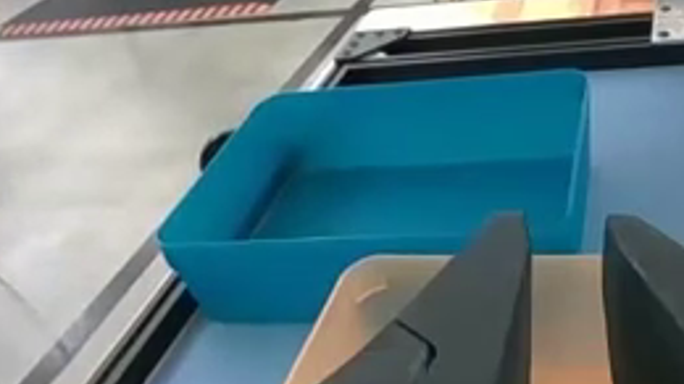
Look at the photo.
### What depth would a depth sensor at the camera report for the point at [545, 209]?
roughly 1.8 feet

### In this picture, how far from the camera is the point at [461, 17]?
roughly 2.7 feet

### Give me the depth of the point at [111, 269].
roughly 7.5 feet

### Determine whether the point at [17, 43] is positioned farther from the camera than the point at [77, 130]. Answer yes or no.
yes

